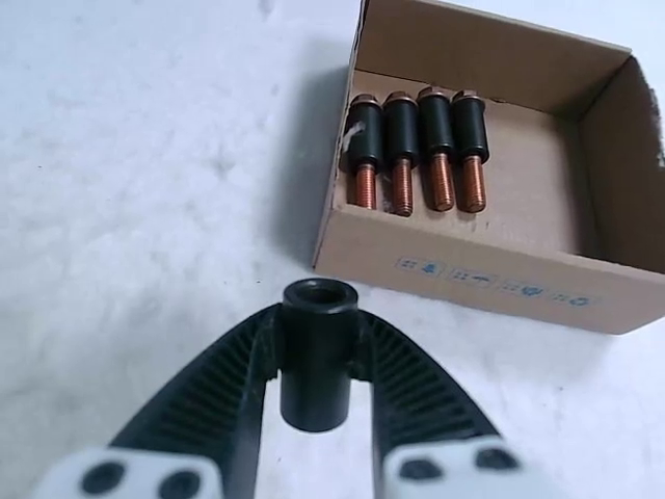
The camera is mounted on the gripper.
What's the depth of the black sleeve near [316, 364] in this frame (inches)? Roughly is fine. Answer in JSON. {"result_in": 5}
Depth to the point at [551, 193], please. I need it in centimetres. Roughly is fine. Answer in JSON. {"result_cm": 26}
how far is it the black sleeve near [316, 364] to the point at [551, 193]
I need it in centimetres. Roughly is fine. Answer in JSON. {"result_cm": 19}
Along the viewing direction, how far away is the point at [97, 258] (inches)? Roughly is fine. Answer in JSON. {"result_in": 8}
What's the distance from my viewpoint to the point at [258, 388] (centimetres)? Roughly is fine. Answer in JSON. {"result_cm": 11}
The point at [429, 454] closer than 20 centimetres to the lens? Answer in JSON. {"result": true}
